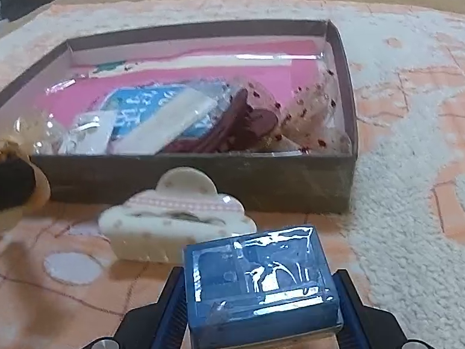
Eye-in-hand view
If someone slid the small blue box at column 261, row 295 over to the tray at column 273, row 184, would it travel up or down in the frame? up
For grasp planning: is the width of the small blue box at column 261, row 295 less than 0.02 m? no
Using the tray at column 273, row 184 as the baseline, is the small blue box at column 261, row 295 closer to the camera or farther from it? closer
